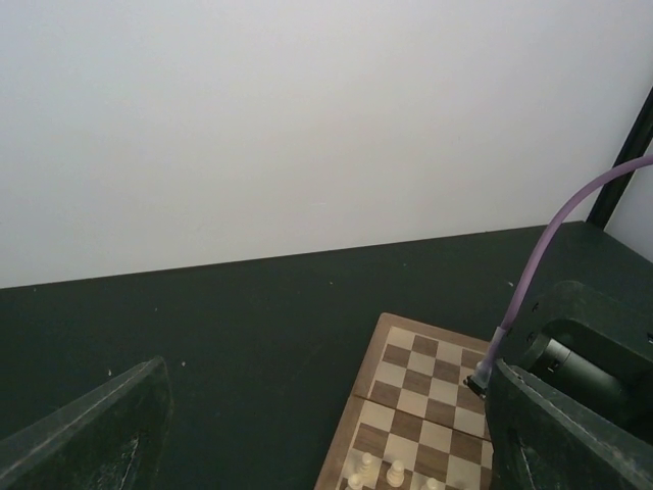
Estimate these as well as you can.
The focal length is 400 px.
nearer the camera? pixel [625, 243] or the board located at [434, 381]
Answer in a sentence.
Answer: Depth-wise, of pixel [625, 243] and the board located at [434, 381], the nearer is the board located at [434, 381].
nearer the camera? pixel [56, 399] or pixel [315, 299]
Answer in a sentence.
Answer: Depth-wise, of pixel [56, 399] and pixel [315, 299], the nearer is pixel [56, 399].
nearer the camera? pixel [500, 165] or pixel [180, 227]
Answer in a sentence.
Answer: Depth-wise, of pixel [500, 165] and pixel [180, 227], the nearer is pixel [180, 227].
nearer the camera? pixel [331, 374] or pixel [74, 435]
Answer in a sentence.
Answer: Depth-wise, of pixel [331, 374] and pixel [74, 435], the nearer is pixel [74, 435].
How far off is pixel [500, 165] from the board located at [434, 381] in inches? Round it. Answer in a sentence.
Answer: In the real scene, the board located at [434, 381] and pixel [500, 165] are separated by 18 inches, point to point.
Say how far pixel [56, 399] is from pixel [180, 227]. In inches, please. Round it. Answer in a sentence.
Answer: The Euclidean distance from pixel [56, 399] to pixel [180, 227] measures 11 inches.
Between pixel [331, 374] and pixel [315, 299], how far is it in inches? Round it. Answer in a sentence.
Answer: Pixel [315, 299] and pixel [331, 374] are 5 inches apart.
